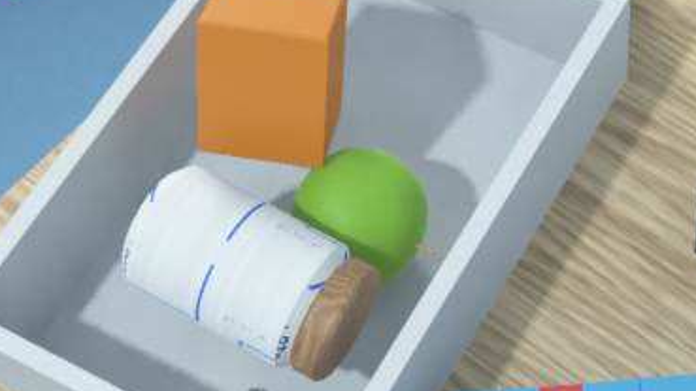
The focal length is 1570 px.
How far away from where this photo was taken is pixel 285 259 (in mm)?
698

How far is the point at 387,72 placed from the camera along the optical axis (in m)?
0.85

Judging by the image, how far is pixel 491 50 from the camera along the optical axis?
85.0 cm

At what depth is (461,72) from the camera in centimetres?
84.5
